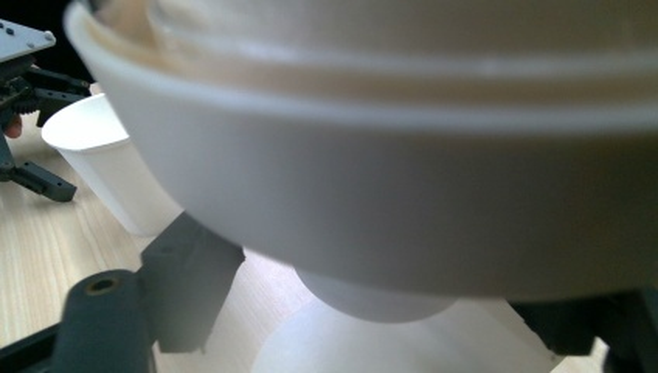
What's the depth to the surface at (x=500, y=306)? Give it in inches. Roughly is fine. Answer in a sentence. It's about 8 inches away.
How far into the scene is the surface at (x=174, y=258), counting from the camera? Give it in inches. Roughly is fine. Tell me briefly. Maybe 3 inches.
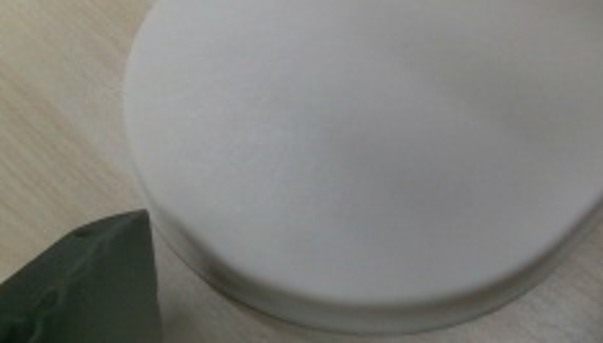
What's the depth to the surface at (x=238, y=83)? Give it in inches. Roughly is fine. Answer in a sentence. It's about 5 inches away.
How far into the scene is the surface at (x=439, y=197), counting from the camera? Give it in inches. Roughly is fine. Tell me briefly. Maybe 4 inches.
